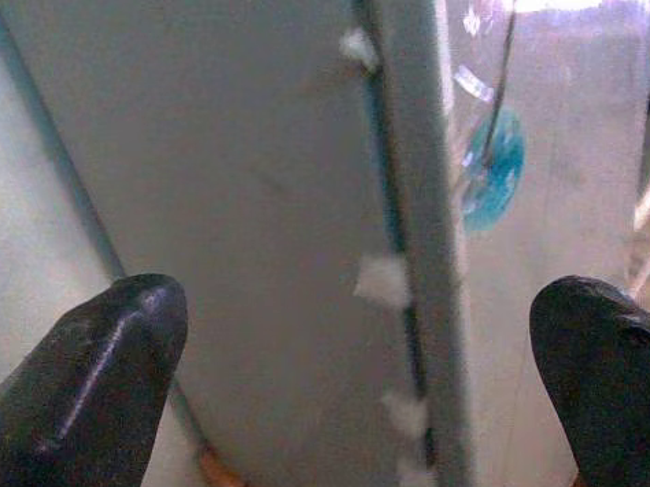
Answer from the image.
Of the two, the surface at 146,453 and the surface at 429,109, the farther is the surface at 429,109.
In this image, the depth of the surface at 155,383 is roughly 0.086 m.
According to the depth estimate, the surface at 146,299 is 0.083 m from the camera.
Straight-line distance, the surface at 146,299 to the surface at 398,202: 0.218 m.
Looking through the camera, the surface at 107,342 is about 0.070 m away.
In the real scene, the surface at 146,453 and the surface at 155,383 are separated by 0.011 m, point to point.
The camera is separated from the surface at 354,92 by 0.258 m.
